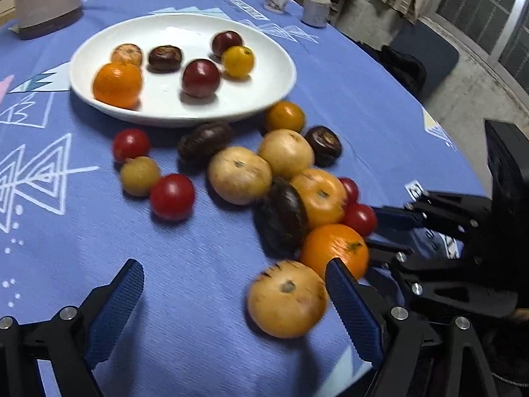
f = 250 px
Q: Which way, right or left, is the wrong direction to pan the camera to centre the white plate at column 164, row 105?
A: right
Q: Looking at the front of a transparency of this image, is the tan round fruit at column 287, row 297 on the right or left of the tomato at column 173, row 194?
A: right
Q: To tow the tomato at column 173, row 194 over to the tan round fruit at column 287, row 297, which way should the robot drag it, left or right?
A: right
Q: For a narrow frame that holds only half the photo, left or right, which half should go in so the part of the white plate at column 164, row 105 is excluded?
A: right
